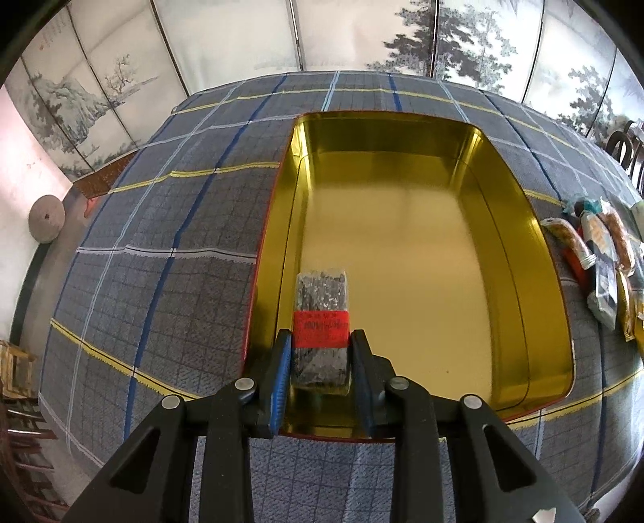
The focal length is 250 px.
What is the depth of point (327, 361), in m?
0.106
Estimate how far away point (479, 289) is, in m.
0.151
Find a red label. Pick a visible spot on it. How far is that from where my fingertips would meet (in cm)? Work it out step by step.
Where the fingertips would meet: pixel (320, 338), depth ≈ 13.1 cm
Red label: pixel (316, 329), depth ≈ 11.2 cm
Ahead = object depth - fingertip depth = 11.2 - 13.1 = -1.9 cm
Right of the fingertips ≈ -0.2 cm
Down from the fingertips ≈ -0.9 cm
Distance = √(ahead² + right² + down²) = √((-1.9)² + (-0.2)² + (-0.9)²) = 2.1 cm
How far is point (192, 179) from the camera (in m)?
0.238
